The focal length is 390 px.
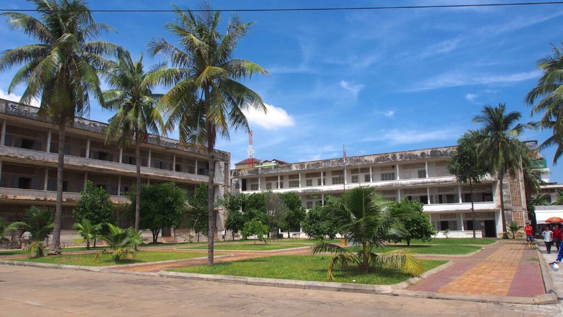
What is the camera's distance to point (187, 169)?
48.8 m

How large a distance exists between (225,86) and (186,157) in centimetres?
3470

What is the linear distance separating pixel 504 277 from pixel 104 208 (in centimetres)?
2731

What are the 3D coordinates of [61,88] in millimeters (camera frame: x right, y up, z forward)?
(-10506, 3318, 18625)

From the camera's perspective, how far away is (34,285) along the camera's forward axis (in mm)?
10367

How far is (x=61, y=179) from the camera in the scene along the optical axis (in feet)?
64.6

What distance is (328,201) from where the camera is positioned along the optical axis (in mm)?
15641

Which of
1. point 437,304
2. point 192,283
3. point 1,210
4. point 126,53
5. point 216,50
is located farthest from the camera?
point 1,210

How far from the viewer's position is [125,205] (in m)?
33.6

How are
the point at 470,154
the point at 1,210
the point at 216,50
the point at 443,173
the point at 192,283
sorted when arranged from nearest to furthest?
the point at 192,283 → the point at 216,50 → the point at 1,210 → the point at 470,154 → the point at 443,173

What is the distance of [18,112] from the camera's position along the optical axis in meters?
30.3

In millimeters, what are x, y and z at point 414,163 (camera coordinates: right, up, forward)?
(16148, -633, 47281)

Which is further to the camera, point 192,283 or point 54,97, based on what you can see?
point 54,97

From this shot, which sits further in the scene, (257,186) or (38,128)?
(257,186)

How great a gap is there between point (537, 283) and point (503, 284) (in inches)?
39.7

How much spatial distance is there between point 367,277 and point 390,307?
108 inches

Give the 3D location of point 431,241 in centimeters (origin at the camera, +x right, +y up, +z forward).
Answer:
(1211, -666, 3144)

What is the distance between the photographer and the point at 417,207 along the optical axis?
83.3 ft

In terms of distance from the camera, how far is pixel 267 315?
6.65 m

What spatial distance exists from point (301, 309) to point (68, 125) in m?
30.8

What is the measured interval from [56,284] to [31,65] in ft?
41.7

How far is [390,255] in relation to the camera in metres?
10.1

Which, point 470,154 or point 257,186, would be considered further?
point 257,186
